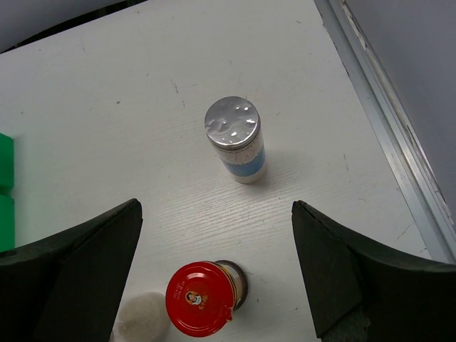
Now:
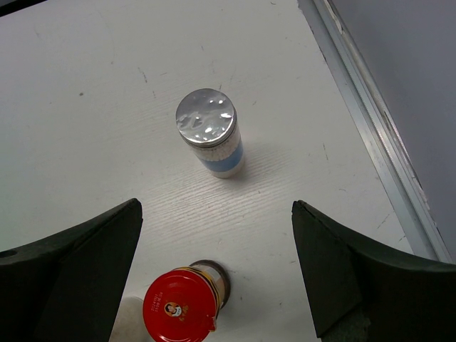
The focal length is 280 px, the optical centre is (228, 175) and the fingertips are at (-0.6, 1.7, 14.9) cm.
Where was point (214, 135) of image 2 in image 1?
[239, 138]
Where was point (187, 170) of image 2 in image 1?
[212, 175]
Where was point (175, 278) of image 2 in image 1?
[197, 268]
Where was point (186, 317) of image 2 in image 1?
[205, 306]
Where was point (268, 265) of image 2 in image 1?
[286, 269]
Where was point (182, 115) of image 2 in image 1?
[210, 120]
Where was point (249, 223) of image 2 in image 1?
[268, 227]
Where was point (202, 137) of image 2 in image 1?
[228, 140]
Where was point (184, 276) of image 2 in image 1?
[205, 268]
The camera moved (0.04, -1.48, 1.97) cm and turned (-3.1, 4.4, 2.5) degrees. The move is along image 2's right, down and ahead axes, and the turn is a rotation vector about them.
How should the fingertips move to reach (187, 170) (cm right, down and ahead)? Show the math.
In image 1: (212, 175)
Lens distortion: small
Corrected for the turn = (212, 175) rotated by (3.1, -4.4, -2.5) degrees = (190, 161)
Shift in y = 161 - 170 = -9 px, too small to triangulate
Depth by eye ≈ 40.9 cm
Right of the camera = (x - centre x) · depth / focal length = (187 - 228) · 40.9 / 280 = -6.0 cm
Down from the camera = (y - centre y) · depth / focal length = (170 - 175) · 40.9 / 280 = -0.7 cm
From the fingertips = (right, down, depth) - fingertips = (-6.0, -0.7, 40.9) - (-0.6, 1.7, 14.9) = (-5.4, -2.4, 26.0) cm
Would closing now pinch that exact spot? no
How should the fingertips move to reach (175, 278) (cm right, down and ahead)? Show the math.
In image 1: (197, 268)
Lens distortion: small
Corrected for the turn = (197, 268) rotated by (3.1, -4.4, -2.5) degrees = (179, 254)
Shift in y = 254 - 278 = -24 px
Pixels from centre = 254 - 175 = 79 px
Depth = (focal length · move down - pixels from centre · move ahead) / shift = (280 · (-1.48) - 79 · 1.97) / (-24) = (-414.4 - 155.63) / (-24) = -570.03 / (-24) = 23.8 cm
Right of the camera = (x - centre x) · depth / focal length = (175 - 228) · 23.8 / 280 = -4.5 cm
Down from the camera = (y - centre y) · depth / focal length = (278 - 175) · 23.8 / 280 = 8.8 cm
From the fingertips = (right, down, depth) - fingertips = (-4.5, 8.8, 23.8) - (-0.6, 1.7, 14.9) = (-3.9, 7.1, 8.9) cm
Would closing now pinch that exact spot? no
